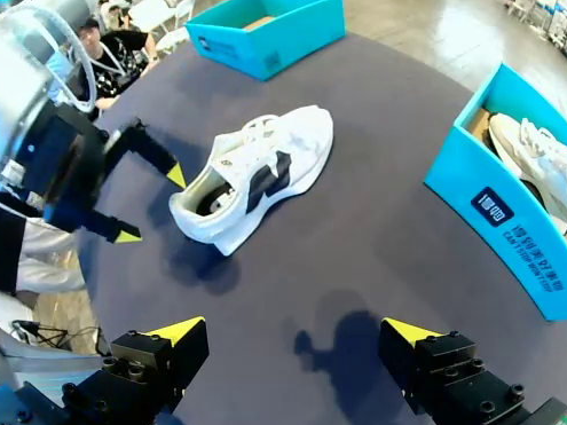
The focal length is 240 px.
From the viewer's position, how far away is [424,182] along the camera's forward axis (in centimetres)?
34.0

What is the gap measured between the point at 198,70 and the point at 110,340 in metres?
0.741

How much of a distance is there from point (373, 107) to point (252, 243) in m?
0.343

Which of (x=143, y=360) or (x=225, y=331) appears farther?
(x=225, y=331)

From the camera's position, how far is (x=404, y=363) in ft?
0.254

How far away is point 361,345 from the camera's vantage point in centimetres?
27.5

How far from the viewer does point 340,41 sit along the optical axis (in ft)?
1.748

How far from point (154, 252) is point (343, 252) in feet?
1.093

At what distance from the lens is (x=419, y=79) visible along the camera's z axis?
1.414 ft

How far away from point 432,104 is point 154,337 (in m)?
0.555

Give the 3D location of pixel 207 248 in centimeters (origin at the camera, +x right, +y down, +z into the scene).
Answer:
(-12.3, 5.6, 37.6)

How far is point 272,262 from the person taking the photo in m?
0.345

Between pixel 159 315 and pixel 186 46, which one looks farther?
pixel 186 46

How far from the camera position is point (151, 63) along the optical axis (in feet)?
3.923

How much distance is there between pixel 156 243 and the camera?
40.4 cm

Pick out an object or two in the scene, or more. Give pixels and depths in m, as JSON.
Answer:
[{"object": "empty teal cardboard shoebox", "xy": [278, 39], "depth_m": 0.437}]

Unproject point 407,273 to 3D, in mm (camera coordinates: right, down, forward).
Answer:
(173, 82, 297)

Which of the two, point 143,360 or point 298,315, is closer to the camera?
point 143,360
